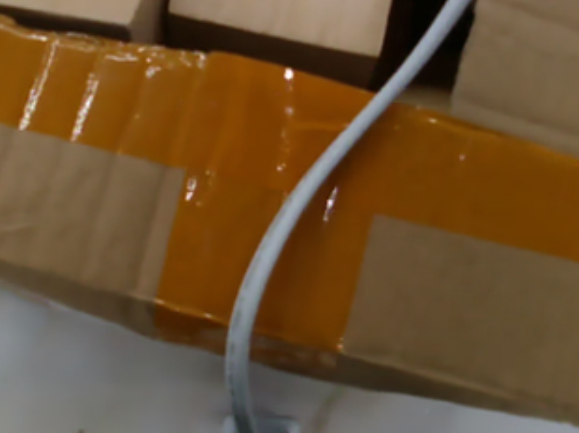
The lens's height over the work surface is 33.3 centimeters.
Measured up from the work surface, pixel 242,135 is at 14.7 centimeters.
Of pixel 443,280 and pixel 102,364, pixel 443,280 is higher.
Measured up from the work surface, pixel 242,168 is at 14.5 centimeters.
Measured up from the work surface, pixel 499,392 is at 13.9 centimeters.
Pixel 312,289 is 14.1 centimeters above the work surface.
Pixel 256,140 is 14.7 centimeters above the work surface.
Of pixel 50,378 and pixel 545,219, pixel 50,378 is lower.
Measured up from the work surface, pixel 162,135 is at 14.4 centimeters.
